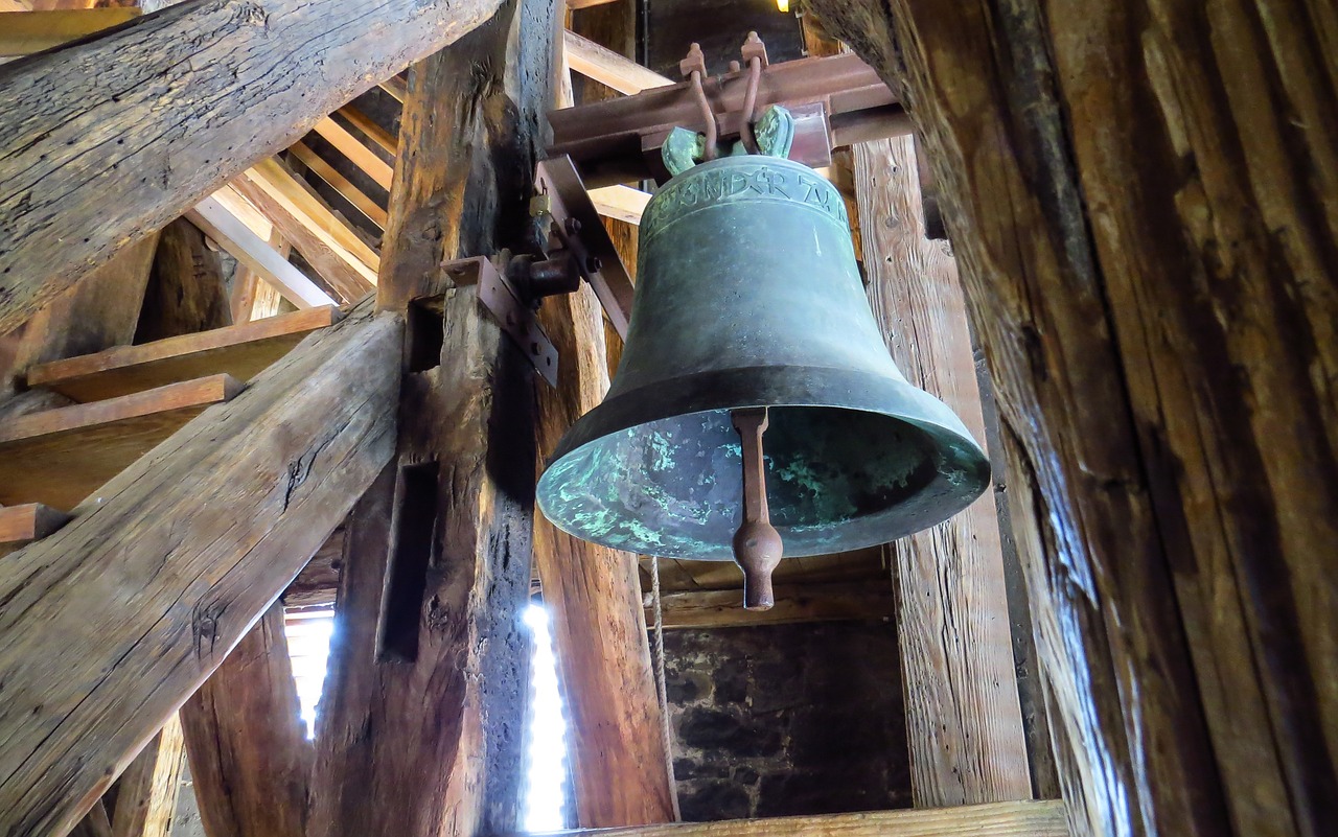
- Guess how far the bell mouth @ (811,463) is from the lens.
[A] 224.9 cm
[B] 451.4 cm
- [A]
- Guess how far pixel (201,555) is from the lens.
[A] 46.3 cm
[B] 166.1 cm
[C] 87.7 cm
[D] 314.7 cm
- [B]
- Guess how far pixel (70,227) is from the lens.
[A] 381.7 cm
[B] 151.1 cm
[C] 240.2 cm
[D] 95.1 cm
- [B]
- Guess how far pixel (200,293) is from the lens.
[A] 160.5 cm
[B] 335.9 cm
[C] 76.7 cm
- [B]
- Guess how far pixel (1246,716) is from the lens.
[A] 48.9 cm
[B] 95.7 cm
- [B]
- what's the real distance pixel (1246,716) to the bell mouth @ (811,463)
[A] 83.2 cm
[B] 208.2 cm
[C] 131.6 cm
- [C]
